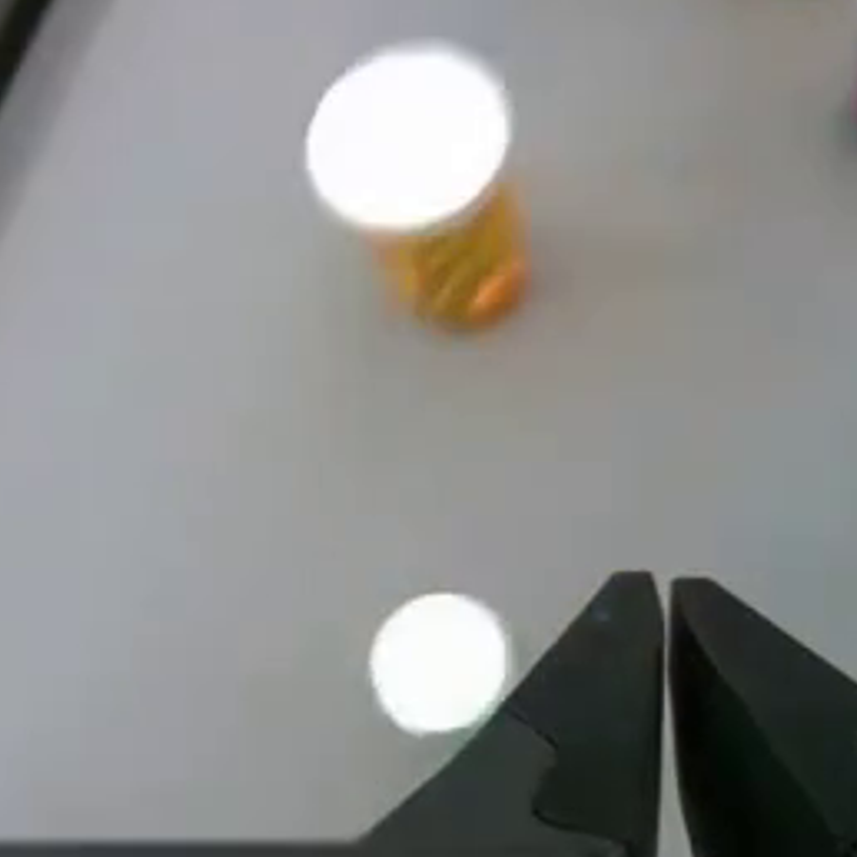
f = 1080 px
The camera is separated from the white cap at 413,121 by 23.2 cm.
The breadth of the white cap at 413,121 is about 4.4 cm.
